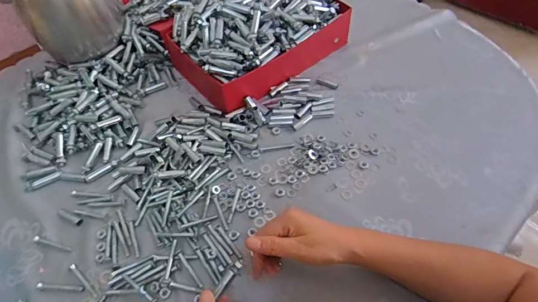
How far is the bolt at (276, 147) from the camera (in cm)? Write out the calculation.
Endpoints: (259, 150), (295, 145)
Physical size ≈ 5.9 cm
Size in the image = √((295 - 259)² + (150 - 145)²) = 36 px
Focal length ≈ 340 px
Depth = focal length · physical size / size in the image = 340 · 5.9 / 36 = 55.7 cm
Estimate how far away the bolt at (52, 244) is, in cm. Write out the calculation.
Endpoints: (33, 237), (70, 252)
Physical size ≈ 5.4 cm
Size in the image = √((70 - 33)² + (252 - 237)²) = 40 px
Depth = focal length · physical size / size in the image = 340 · 5.4 / 40 = 45.9 cm
